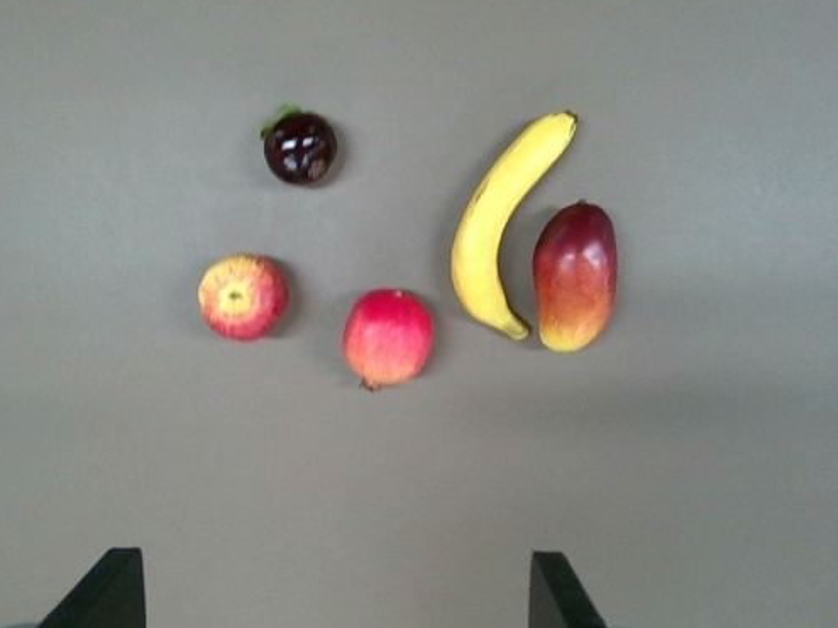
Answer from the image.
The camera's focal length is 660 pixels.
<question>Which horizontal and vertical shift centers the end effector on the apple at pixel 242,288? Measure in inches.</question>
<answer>left 3.9 in, up 2.7 in</answer>
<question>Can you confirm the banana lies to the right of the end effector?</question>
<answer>yes</answer>
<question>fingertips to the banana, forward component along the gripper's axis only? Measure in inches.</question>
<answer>approx. 14.9 in</answer>
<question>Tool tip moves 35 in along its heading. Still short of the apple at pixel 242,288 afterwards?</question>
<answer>no</answer>
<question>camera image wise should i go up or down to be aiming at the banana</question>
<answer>up</answer>
